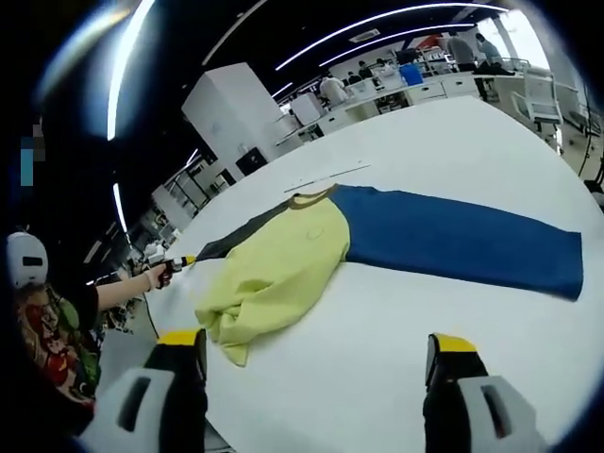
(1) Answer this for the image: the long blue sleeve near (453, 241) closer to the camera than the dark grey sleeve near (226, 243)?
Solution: Yep
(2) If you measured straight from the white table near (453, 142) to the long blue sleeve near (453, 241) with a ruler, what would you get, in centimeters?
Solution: Roughly 29.3 cm.
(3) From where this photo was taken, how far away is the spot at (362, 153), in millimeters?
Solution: The depth is 506 mm.
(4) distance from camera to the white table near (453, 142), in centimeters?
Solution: It's 31.4 cm away.
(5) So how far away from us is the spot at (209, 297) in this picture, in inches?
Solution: It's roughly 11.2 in from the lens.
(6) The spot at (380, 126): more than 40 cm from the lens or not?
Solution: Yep
